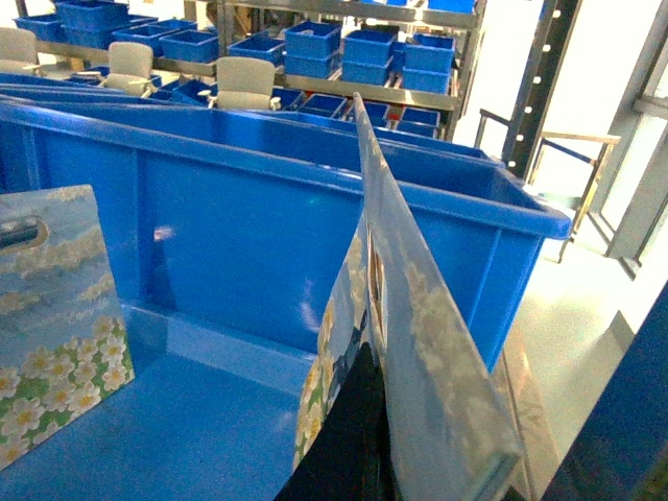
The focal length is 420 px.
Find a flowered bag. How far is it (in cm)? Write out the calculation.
Position in the image: (64, 354)
Edges: (66, 188), (66, 424)
Span in the image = 424 − 188 = 236 px
True span ≈ 15.7 cm
Depth = focal length × true span ÷ span in the image = 420 × 15.7 ÷ 236 = 27.9 cm
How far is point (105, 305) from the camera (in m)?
0.300
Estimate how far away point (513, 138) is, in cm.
72.1
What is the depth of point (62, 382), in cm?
27.3
